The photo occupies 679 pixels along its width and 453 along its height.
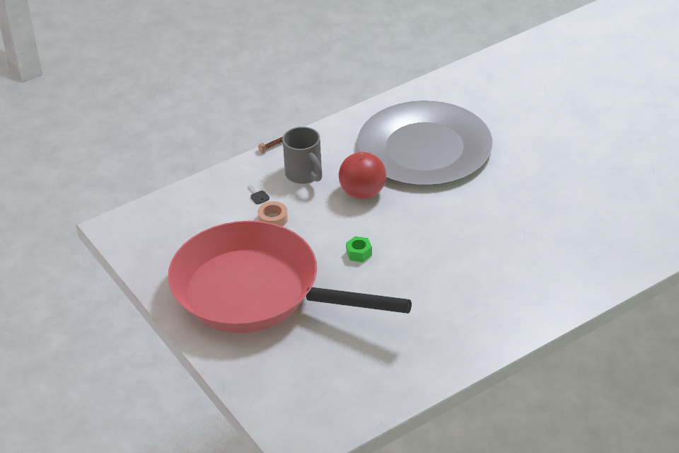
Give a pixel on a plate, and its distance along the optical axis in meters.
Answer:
(426, 141), 2.602 meters

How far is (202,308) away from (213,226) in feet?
0.51

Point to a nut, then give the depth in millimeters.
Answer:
(358,245), 2395 millimeters

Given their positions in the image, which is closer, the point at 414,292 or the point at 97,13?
the point at 414,292

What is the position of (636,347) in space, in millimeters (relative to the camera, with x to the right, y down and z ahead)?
(655, 266, 3174)

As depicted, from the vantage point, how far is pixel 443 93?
2718 mm

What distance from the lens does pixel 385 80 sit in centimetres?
395.1

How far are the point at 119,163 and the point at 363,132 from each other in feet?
4.14

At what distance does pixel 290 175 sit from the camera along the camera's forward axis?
8.304ft

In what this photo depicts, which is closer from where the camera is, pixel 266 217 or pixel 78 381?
pixel 266 217

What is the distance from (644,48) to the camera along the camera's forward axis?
2805 mm

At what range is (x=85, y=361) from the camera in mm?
3197

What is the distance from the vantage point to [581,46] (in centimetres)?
281.7

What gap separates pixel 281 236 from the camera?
238.1 cm

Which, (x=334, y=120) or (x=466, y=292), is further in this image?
(x=334, y=120)

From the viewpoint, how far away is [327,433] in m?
2.10

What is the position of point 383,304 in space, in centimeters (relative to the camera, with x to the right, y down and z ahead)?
(6.8, 11.9, 221.0)

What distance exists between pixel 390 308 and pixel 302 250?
0.22 metres

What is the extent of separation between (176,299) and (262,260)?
0.19 metres
